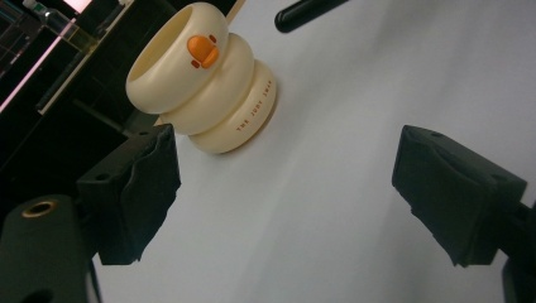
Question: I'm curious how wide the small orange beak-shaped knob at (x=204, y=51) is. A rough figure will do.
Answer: ~2 centimetres

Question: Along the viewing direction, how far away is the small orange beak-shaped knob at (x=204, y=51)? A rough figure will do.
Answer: ~19 centimetres

